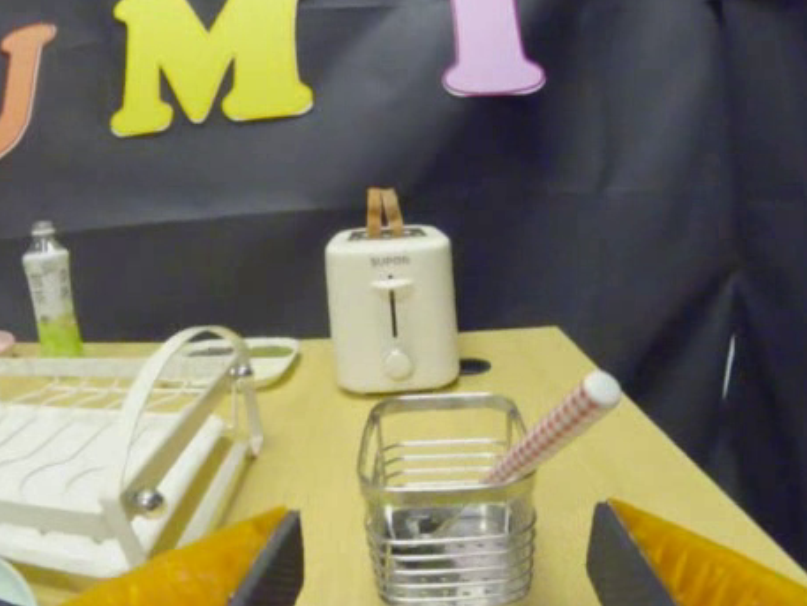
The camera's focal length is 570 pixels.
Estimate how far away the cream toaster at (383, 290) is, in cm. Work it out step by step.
Actual size: about 11.9 cm
Endpoints: (327, 295), (452, 285)
Size in pixels = sqrt((452 - 327)^2 + (295 - 285)^2) = 125 px
Depth = focal length * actual size / size in pixels = 570 * 11.9 / 125 = 54.3 cm
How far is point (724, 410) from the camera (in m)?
0.95
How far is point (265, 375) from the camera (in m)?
0.58
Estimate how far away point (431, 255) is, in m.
0.52
